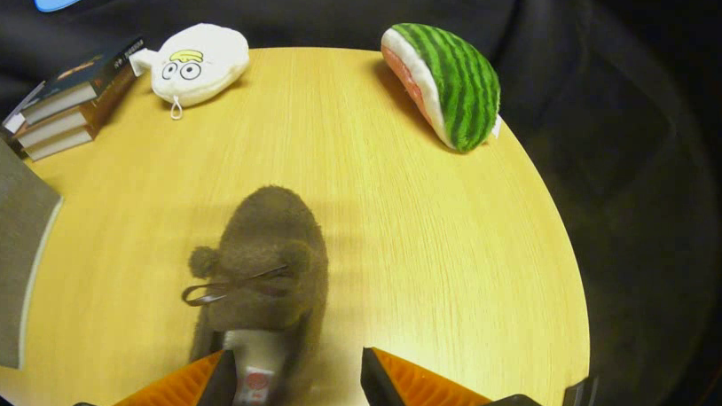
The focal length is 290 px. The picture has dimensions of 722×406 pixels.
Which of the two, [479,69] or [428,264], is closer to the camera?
[428,264]

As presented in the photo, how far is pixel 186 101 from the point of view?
349 millimetres

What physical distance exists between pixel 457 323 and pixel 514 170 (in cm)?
26.6

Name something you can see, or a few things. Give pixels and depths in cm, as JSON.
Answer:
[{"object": "white plush toy", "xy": [194, 63], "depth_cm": 31.9}, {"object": "round wooden table", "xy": [416, 265], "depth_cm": 25.9}, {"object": "plush watermelon slice", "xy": [447, 83], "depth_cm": 32.1}]

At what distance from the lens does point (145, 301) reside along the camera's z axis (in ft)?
0.63

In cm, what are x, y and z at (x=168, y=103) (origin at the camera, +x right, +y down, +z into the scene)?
(-30.0, -20.5, 38.0)

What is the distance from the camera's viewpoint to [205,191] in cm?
27.7

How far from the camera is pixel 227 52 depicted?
0.35 metres

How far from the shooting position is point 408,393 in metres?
0.09

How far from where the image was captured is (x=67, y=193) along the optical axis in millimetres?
245

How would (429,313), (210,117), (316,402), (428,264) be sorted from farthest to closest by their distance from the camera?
(210,117) → (428,264) → (429,313) → (316,402)

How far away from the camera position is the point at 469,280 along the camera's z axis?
0.844 feet

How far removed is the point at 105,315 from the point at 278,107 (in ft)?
1.20

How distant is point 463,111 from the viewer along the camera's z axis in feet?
1.10

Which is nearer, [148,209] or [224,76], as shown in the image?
[148,209]

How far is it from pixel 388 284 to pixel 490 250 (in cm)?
12.3

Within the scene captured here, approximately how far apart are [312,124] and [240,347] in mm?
316

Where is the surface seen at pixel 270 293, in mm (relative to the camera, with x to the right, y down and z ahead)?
(-51, 60, 156)
